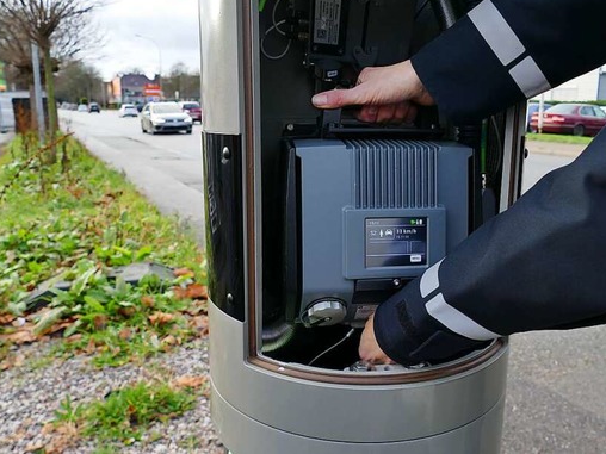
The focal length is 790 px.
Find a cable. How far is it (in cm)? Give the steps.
Position in the image: (332, 347)
Edges: (307, 365), (353, 331)
Size in pixels = √((353 - 307)² + (365 - 331)²) = 57 px
Physical size ≈ 7.5 cm
Depth = focal length × physical size / size in pixels = 790 × 7.5 / 57 = 103.9 cm
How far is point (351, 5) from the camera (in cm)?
99.0
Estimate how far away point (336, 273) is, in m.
0.915
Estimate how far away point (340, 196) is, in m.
0.904
